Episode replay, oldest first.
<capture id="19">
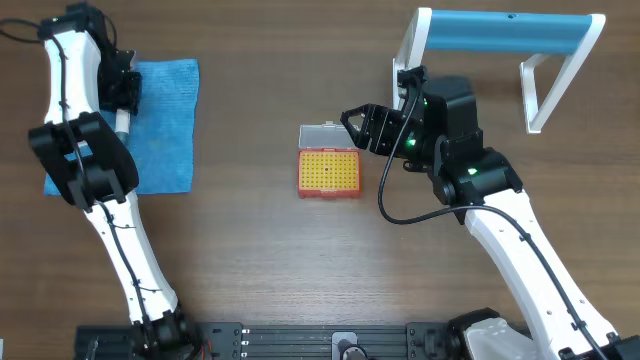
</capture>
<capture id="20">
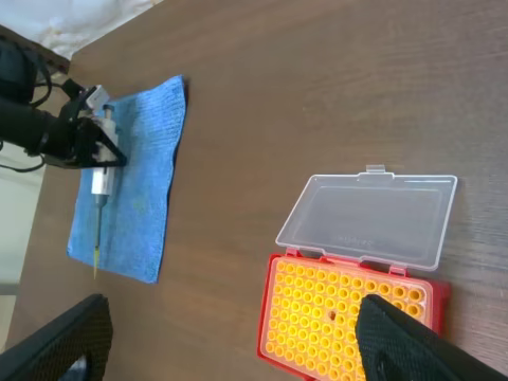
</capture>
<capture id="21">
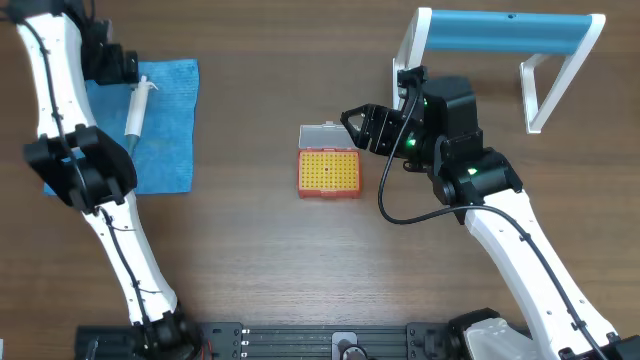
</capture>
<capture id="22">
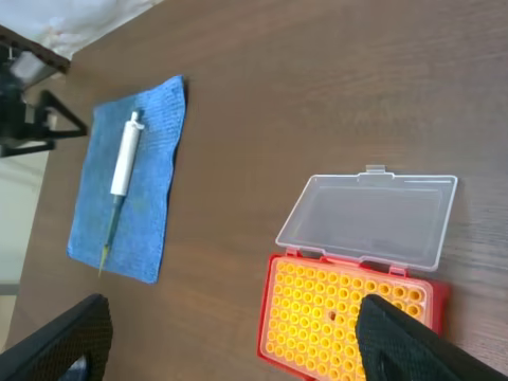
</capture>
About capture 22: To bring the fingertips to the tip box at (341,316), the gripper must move 73 mm to the right, 113 mm down and 103 mm forward.
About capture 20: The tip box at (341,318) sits 242 mm from the camera.
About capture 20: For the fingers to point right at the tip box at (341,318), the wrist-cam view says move down.
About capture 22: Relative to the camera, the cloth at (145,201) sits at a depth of 526 mm.
